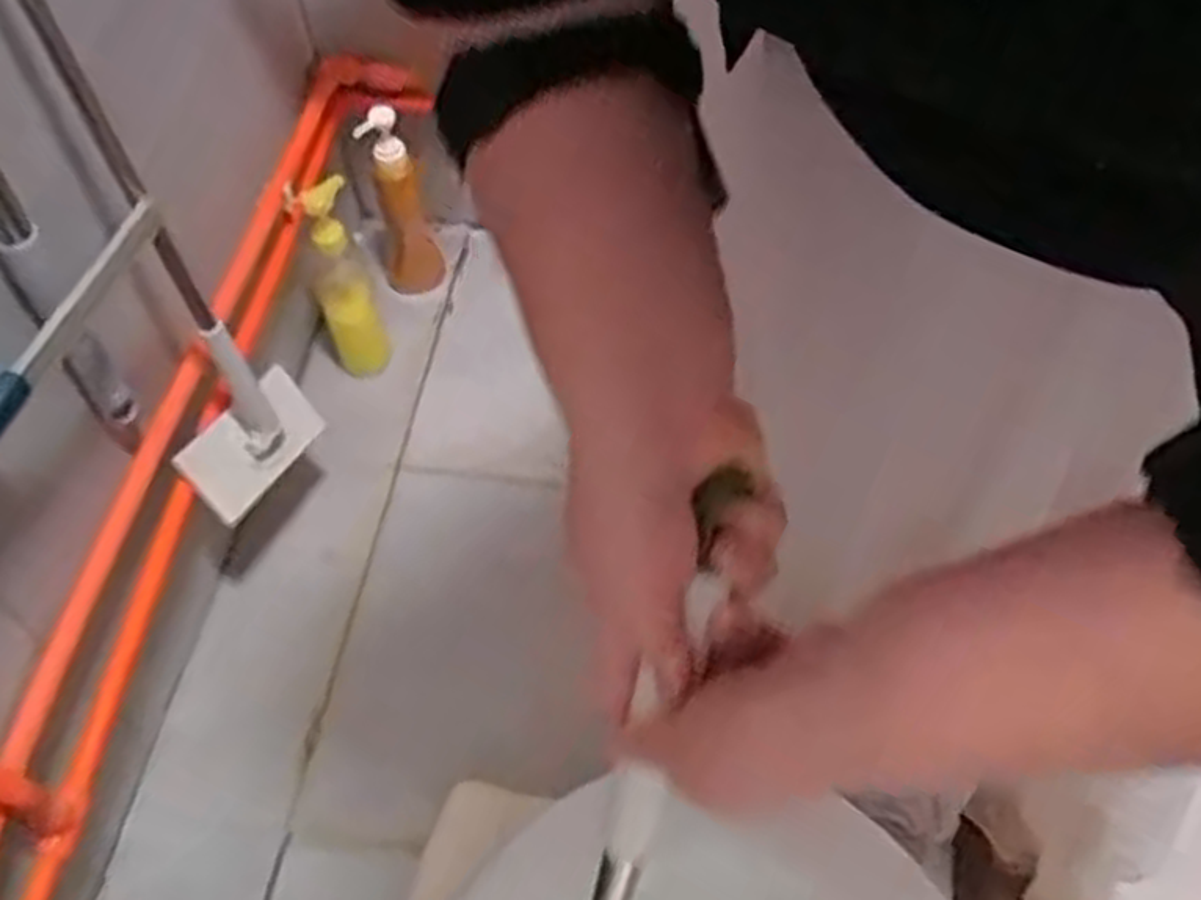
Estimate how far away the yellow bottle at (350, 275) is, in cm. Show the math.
Edge pixels: (313, 186), (369, 377)
True size ≈ 22.4 cm
Apparent size = √((369 − 313)² + (377 − 186)²) = 199 px
Focal length ≈ 1120 px
Depth = focal length × true size / apparent size = 1120 × 22.4 / 199 = 126.1 cm
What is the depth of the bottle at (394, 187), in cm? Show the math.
Edge pixels: (375, 104), (423, 294)
True size ≈ 22.7 cm
Apparent size = √((423 − 375)² + (294 − 104)²) = 196 px
Depth = focal length × true size / apparent size = 1120 × 22.7 / 196 = 129.7 cm
